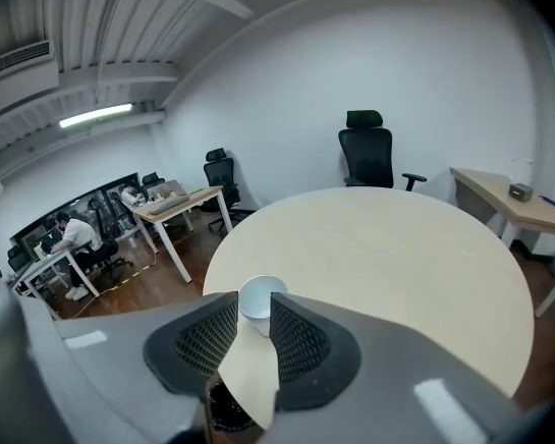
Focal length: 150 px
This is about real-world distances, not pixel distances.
> Find the distance between point [377, 314] and point [244, 329].
Just about 22.7 centimetres.
> am i right that point [244, 329] is further from camera than point [121, 213]
no
> What's the distance between point [121, 213] and point [345, 140]?
My estimate is 425.3 centimetres.
> If I'm looking through this camera, how far away is point [377, 314]?
Point [377, 314] sits about 21.8 centimetres away.
> Estimate the true distance between point [170, 131] and point [342, 142].
Roughly 310.6 centimetres.
> At what distance from the camera does point [147, 298] appear?
Point [147, 298] sits about 102.4 centimetres away.
> Which is farther from the spot the photo was taken from, point [170, 131] or point [345, 140]?
Point [170, 131].
> Quick one: depth of point [342, 142]?
That's 113.1 centimetres.
